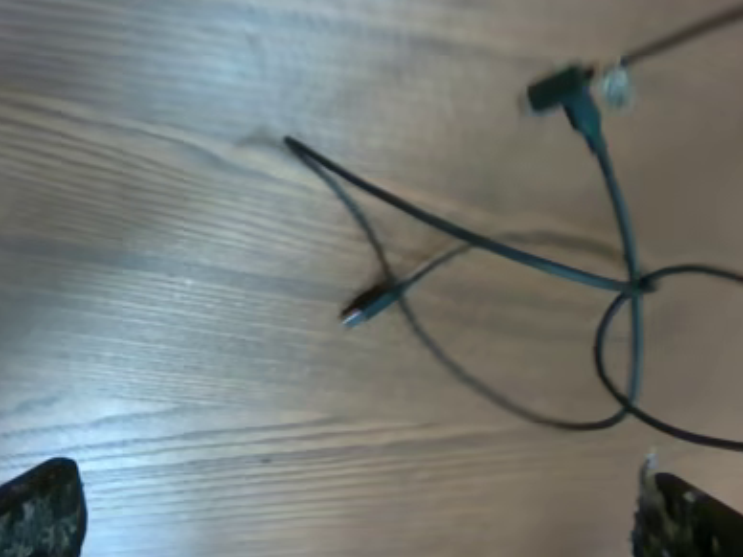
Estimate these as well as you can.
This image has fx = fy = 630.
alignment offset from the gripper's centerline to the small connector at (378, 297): right by 0.5 cm, down by 12.1 cm
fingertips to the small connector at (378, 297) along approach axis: 29.5 cm
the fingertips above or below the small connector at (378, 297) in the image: below
